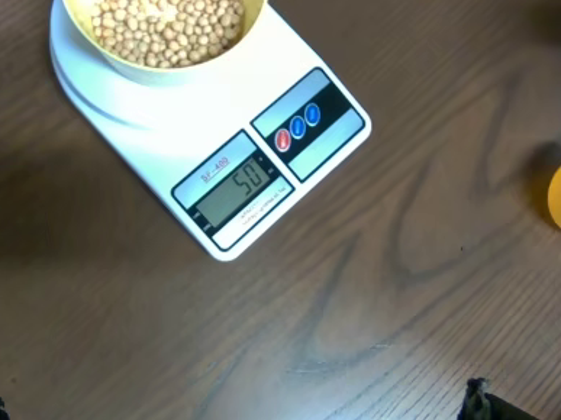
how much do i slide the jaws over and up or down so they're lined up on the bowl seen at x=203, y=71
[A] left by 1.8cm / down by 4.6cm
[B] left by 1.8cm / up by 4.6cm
B
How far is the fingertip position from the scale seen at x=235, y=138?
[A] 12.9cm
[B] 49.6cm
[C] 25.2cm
C
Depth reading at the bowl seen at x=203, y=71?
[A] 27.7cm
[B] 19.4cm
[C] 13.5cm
A
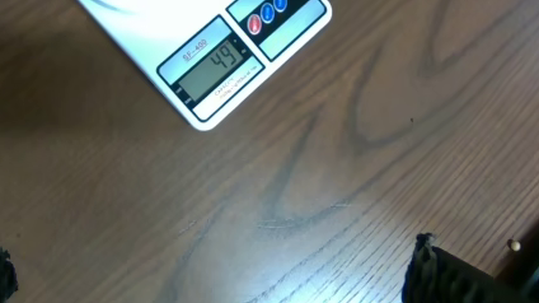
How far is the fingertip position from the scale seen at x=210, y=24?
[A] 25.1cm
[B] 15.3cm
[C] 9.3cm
A
